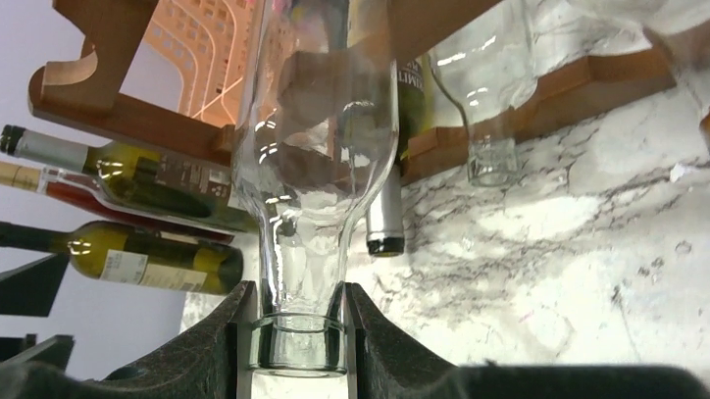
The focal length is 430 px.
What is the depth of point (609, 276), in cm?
21.9
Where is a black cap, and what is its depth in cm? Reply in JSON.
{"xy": [387, 247], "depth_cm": 31.4}
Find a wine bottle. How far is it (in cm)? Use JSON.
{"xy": [122, 254], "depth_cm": 51.4}
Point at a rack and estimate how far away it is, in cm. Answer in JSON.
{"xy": [78, 100], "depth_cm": 25.3}
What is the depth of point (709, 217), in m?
0.190
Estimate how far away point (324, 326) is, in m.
0.134
